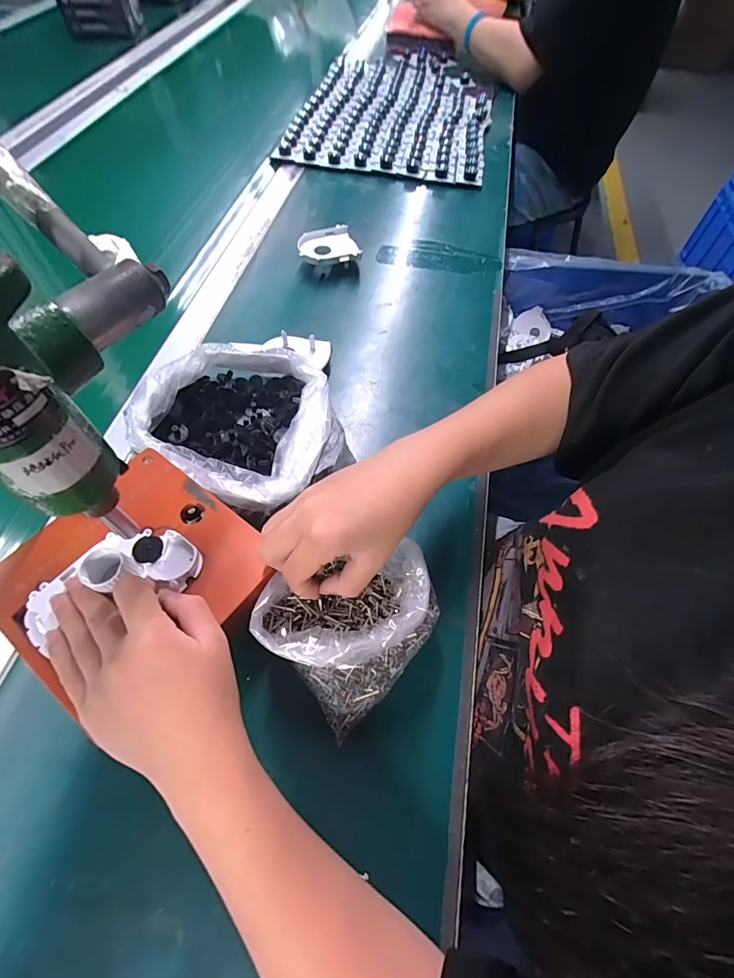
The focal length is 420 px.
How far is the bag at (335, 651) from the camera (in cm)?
30.1
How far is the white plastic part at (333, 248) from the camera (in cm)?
57.6
